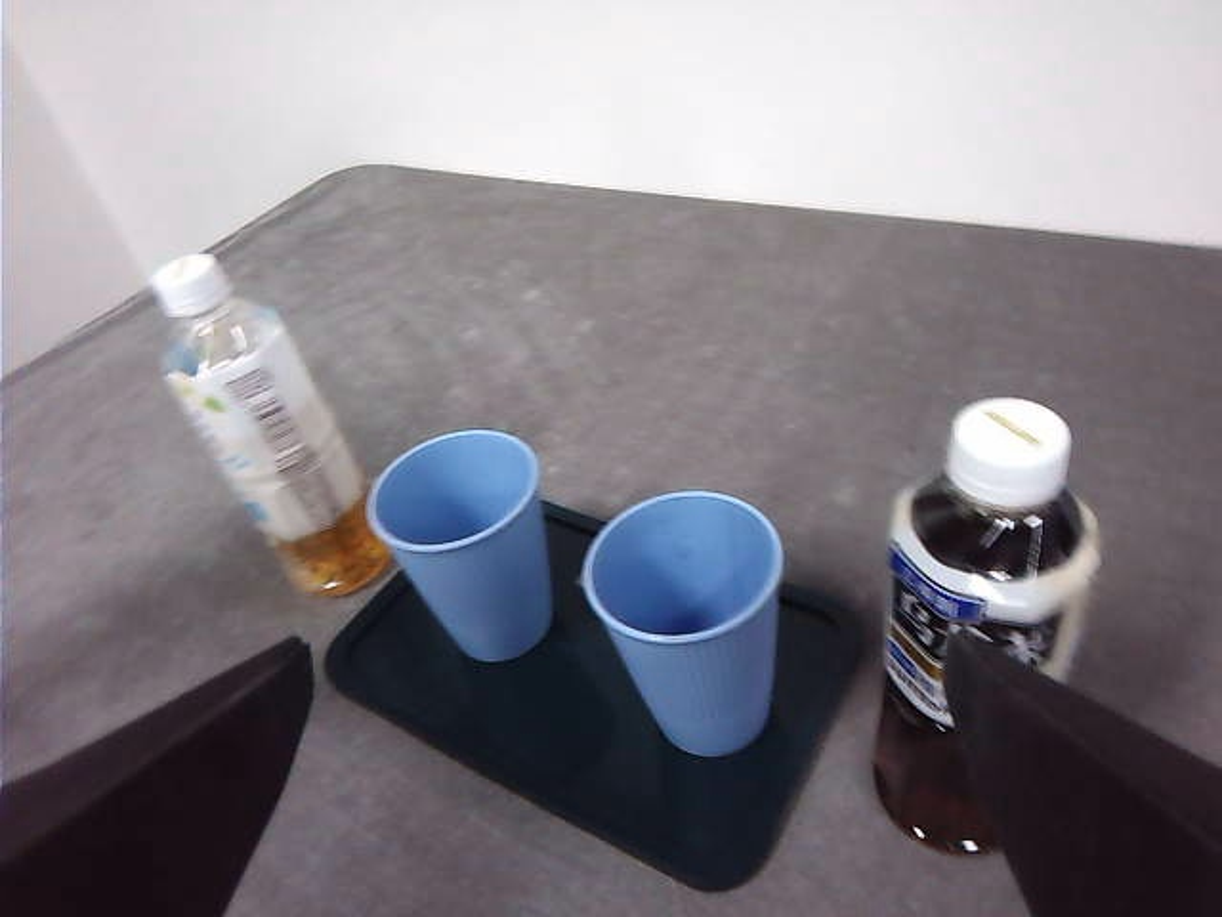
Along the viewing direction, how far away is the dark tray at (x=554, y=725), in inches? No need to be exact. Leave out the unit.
17

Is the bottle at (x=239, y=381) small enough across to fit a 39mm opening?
No

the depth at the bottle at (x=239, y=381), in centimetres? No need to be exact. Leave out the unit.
41

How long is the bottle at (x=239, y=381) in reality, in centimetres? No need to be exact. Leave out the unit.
21

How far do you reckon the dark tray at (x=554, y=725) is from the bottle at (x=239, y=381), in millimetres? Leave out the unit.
227

